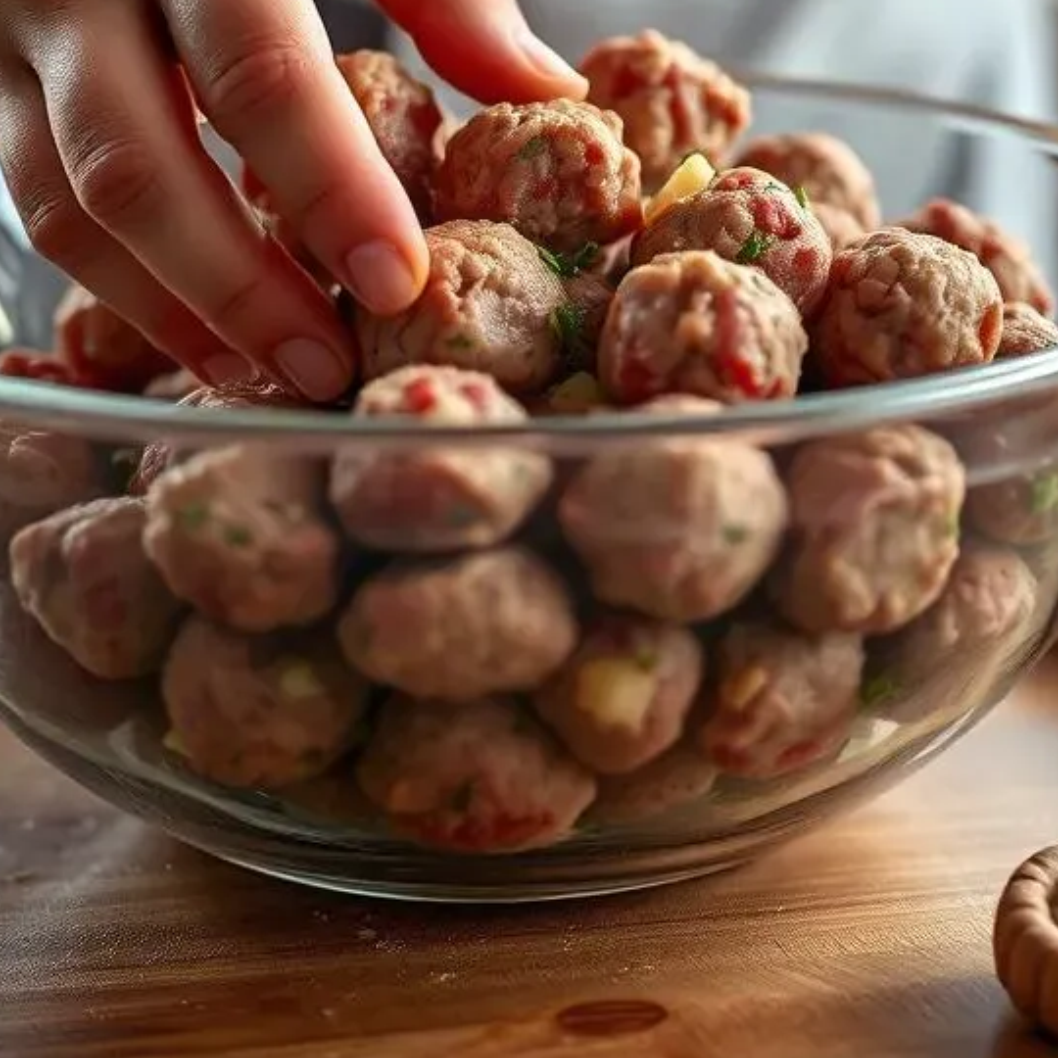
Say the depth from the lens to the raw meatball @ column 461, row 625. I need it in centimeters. 75.9 centimeters.
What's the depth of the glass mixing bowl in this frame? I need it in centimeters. 78.0 centimeters.
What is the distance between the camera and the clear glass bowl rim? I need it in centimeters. 74.8 centimeters.
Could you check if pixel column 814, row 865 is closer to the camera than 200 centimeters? Yep.
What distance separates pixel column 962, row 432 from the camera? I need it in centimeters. 77.8 centimeters.
